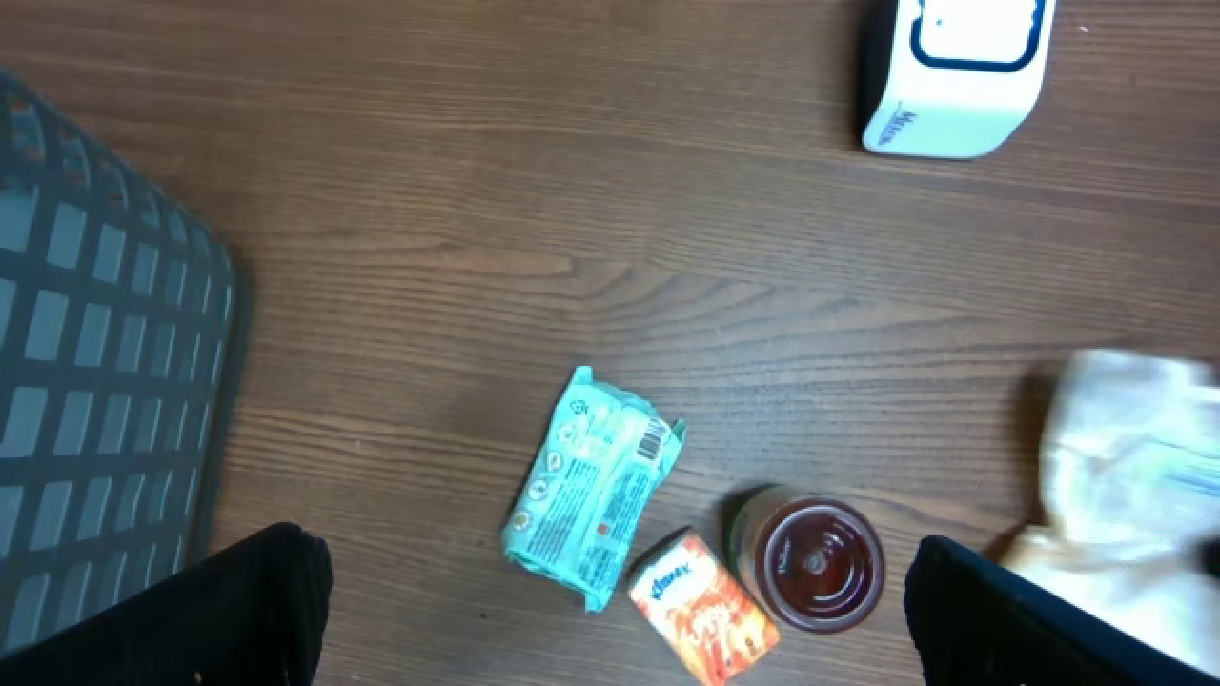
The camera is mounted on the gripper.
> Tell me the distance from the viewpoint to the teal packet. Report lengths in millimeters.
366
> Determine the physical width of the teal packet. Report lengths in millimeters.
69
> what length is the teal packet
Report lengths in millimeters.
114
